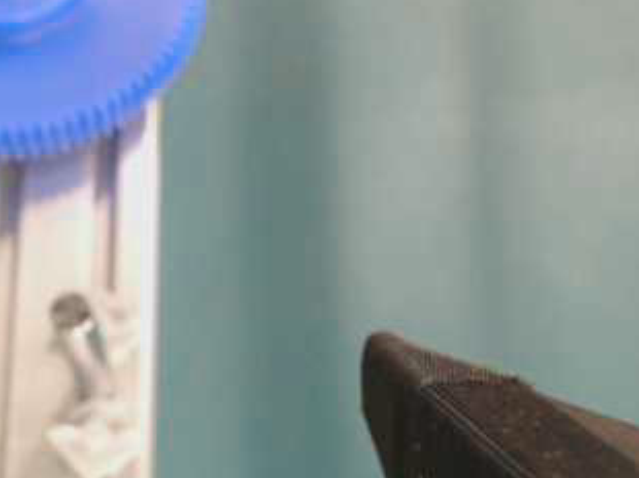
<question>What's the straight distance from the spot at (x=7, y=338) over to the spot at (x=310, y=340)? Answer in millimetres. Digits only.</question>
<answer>96</answer>
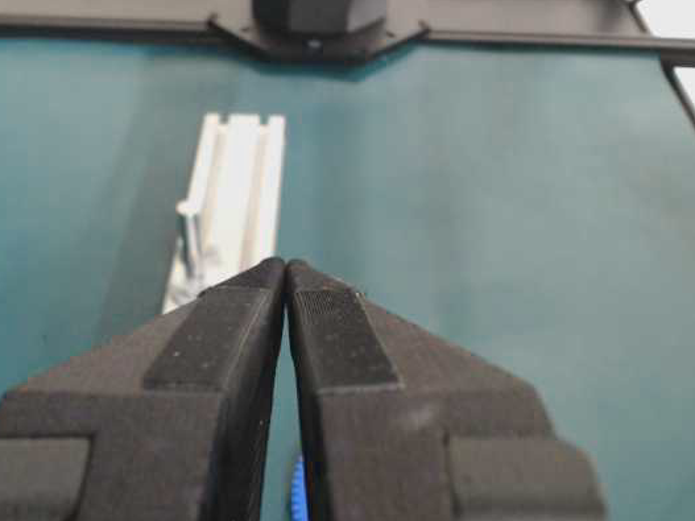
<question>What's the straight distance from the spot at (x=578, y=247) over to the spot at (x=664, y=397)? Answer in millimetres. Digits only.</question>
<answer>139</answer>
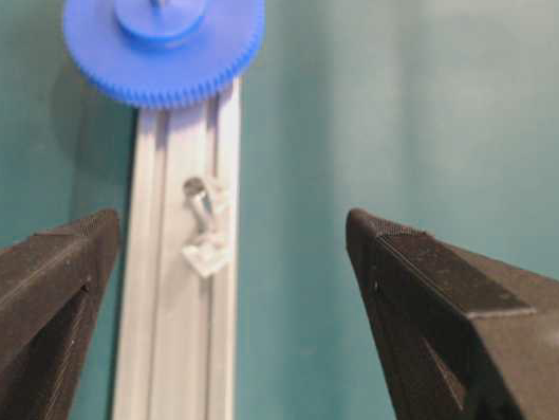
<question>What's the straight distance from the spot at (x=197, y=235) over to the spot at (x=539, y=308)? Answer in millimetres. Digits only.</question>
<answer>295</answer>
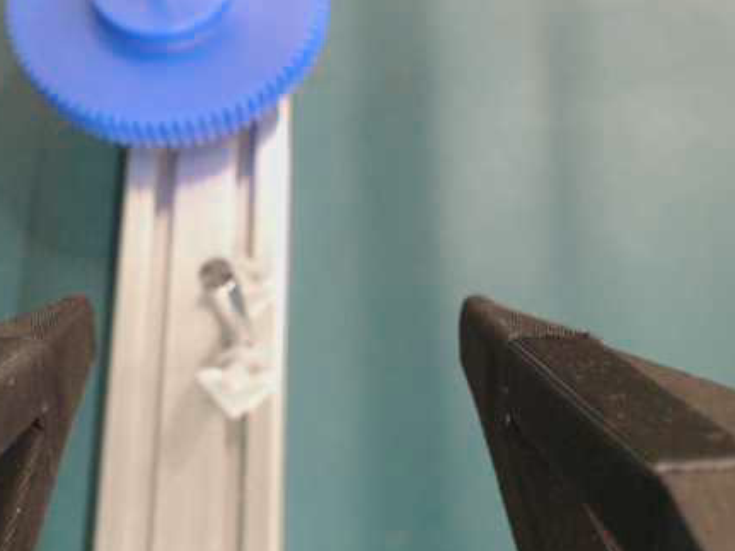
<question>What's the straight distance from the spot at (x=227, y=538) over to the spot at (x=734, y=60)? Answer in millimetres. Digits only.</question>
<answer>288</answer>
